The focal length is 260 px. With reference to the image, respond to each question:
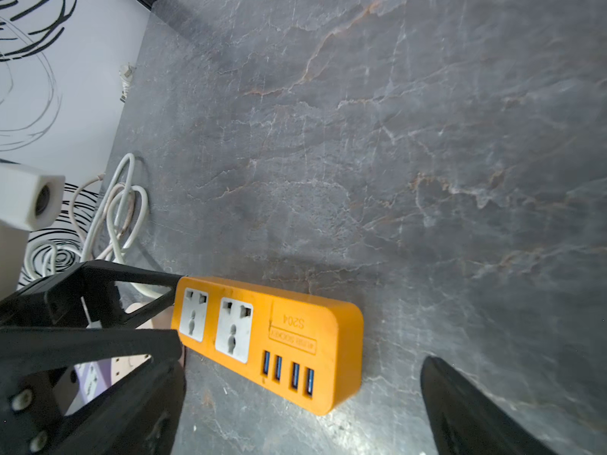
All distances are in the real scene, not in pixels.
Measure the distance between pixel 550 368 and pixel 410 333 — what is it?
53 millimetres

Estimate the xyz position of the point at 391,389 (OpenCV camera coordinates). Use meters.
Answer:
(0.047, 0.080, 0.136)

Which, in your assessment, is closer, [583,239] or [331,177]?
[583,239]

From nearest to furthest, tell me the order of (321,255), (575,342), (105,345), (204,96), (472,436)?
1. (472,436)
2. (575,342)
3. (105,345)
4. (321,255)
5. (204,96)

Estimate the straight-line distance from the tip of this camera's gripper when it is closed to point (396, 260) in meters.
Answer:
0.08

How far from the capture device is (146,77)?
0.44 m

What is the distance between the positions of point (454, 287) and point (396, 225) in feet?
0.14

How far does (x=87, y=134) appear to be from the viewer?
51.8 centimetres

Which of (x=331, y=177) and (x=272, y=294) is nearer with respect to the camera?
(x=272, y=294)

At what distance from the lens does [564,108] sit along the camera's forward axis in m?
0.11

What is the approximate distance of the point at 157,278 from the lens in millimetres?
216

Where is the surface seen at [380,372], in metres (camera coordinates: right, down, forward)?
(0.042, 0.074, 0.140)

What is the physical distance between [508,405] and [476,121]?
12.3cm

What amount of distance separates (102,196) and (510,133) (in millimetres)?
612

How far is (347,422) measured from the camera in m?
0.15

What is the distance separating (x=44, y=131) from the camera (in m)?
0.47

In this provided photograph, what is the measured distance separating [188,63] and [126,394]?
0.39 meters

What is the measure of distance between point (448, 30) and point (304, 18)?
129 millimetres

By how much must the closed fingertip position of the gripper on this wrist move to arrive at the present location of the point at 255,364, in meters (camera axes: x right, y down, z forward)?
(-0.027, 0.028, 0.061)

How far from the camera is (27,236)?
0.503 feet

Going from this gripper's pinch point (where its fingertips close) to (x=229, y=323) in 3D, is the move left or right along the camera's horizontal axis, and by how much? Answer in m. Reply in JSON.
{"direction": "left", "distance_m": 0.049}

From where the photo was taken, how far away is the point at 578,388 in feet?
0.32

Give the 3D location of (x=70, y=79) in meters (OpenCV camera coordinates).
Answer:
(-0.445, -0.265, 0.480)

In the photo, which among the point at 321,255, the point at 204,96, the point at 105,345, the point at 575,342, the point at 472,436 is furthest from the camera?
the point at 204,96

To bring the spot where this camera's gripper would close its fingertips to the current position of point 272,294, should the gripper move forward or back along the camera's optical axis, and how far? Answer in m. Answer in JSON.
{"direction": "forward", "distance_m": 0.063}

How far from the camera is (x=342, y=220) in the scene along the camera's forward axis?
0.17m

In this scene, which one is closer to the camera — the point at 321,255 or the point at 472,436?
the point at 472,436
